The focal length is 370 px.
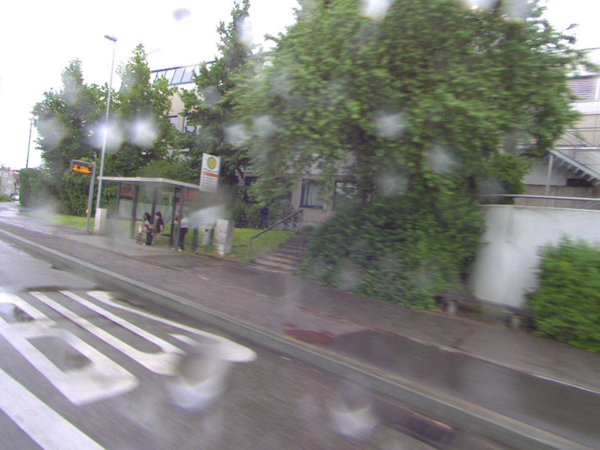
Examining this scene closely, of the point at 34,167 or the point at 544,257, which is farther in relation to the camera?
the point at 34,167

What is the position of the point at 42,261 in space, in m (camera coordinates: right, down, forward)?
(-6.14, 0.83, 8.81)

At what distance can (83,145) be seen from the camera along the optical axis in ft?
98.5

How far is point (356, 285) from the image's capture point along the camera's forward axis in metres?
9.53

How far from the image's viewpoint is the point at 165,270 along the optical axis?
9289 mm

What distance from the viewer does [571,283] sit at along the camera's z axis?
7.05m

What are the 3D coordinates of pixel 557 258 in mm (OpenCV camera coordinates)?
(5330, 672, 7627)

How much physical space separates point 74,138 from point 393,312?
32.5 m

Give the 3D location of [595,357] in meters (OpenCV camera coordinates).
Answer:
(5.37, 2.32, 6.64)

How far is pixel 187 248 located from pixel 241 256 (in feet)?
10.1

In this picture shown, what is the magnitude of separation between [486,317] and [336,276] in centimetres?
369

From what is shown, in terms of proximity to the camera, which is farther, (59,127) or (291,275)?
(59,127)

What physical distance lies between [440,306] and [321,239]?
3.61m

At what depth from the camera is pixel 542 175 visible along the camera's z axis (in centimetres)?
1852

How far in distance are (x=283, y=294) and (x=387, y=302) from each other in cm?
262

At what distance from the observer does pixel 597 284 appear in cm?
680

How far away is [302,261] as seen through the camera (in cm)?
1145

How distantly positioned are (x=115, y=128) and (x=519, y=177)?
25.4 metres

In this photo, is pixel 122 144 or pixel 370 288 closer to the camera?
pixel 370 288

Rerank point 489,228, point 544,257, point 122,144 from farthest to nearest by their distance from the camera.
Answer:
point 122,144 > point 489,228 > point 544,257

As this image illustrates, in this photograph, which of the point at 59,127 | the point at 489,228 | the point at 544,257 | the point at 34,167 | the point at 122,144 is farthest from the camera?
the point at 34,167

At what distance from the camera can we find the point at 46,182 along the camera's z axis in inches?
1311

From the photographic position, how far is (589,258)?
22.9 ft
